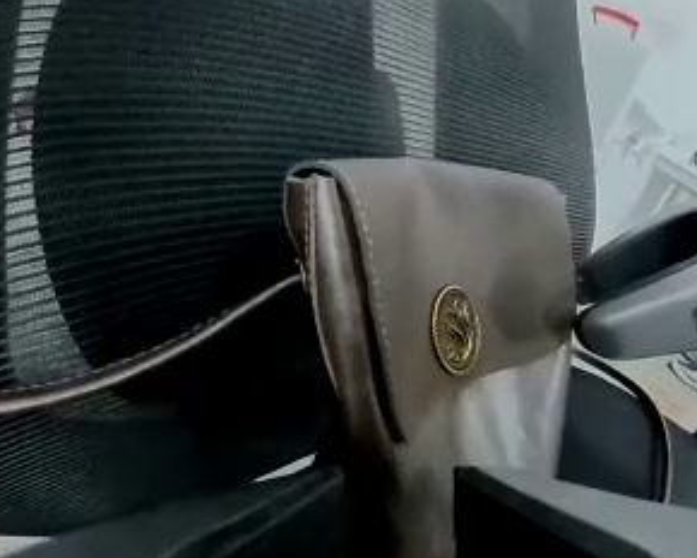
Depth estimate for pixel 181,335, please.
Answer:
4.9 in
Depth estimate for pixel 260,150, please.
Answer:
5.3 in
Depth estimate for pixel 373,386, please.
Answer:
4.0 in
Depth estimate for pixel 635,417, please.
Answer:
9.8 in
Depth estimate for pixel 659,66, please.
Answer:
19.4 in
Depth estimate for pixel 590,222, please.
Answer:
11.3 in
